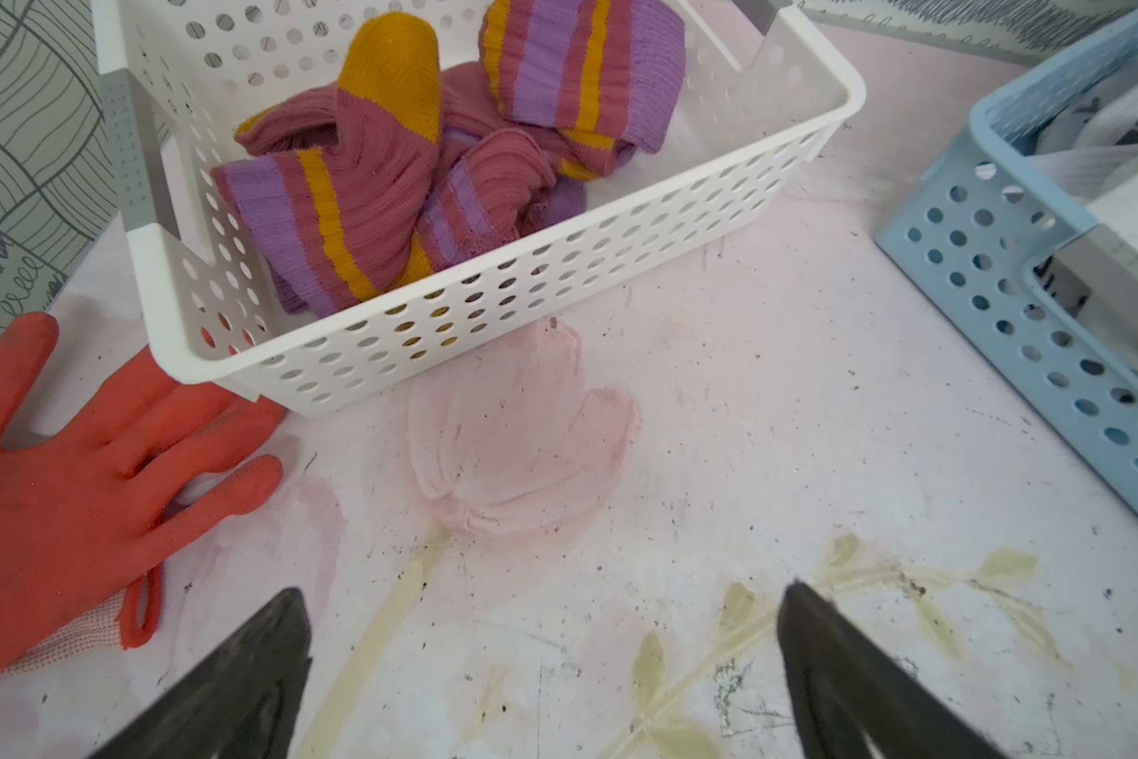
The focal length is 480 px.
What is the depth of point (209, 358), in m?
0.159
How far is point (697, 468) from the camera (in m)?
0.227
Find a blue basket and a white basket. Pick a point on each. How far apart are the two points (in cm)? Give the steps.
Blue basket: at (989, 218), depth ≈ 21.3 cm
White basket: at (227, 24), depth ≈ 25.5 cm
Difference across the image ≈ 38.0 cm
Depth difference = 25.5 - 21.3 = 4.2 cm
Distance = sqrt(difference across the image^2 + depth difference^2) = sqrt(38.0^2 + 4.2^2) = 38.2 cm
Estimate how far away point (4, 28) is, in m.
0.244
